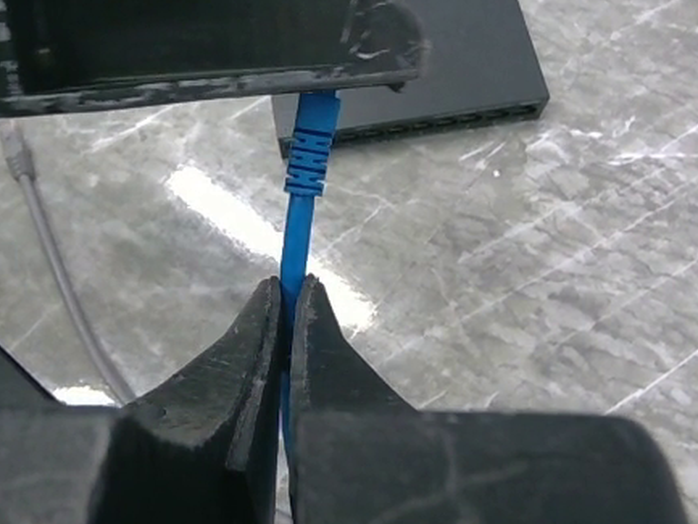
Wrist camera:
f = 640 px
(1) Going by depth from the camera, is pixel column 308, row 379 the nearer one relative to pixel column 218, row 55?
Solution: yes
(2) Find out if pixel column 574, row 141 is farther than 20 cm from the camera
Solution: yes
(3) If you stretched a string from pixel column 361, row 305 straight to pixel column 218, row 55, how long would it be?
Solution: 24.3 cm
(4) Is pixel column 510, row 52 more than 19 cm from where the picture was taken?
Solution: yes
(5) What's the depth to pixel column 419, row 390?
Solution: 34.0 cm
